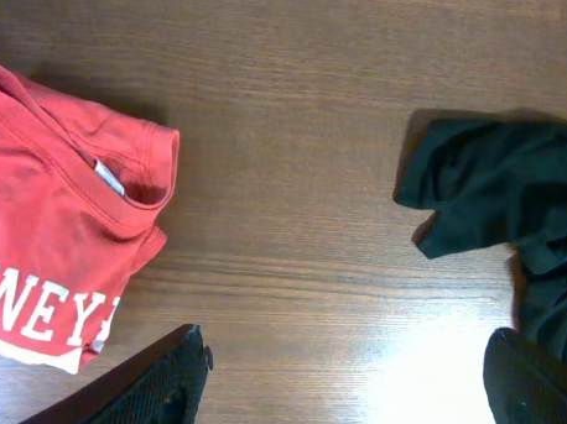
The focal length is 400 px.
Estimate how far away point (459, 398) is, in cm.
39.0
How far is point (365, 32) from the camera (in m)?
0.36
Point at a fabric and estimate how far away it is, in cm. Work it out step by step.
Position in the image: (55, 237)
Opposite edges: (24, 361), (67, 95)
Span in pixels = √((67 - 24)² + (361 - 95)²) = 269 px
Real span ≈ 19.7 cm
Distance from the camera = focal length × real span / span in pixels = 400 × 19.7 / 269 = 29.3 cm
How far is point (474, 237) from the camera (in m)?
0.37
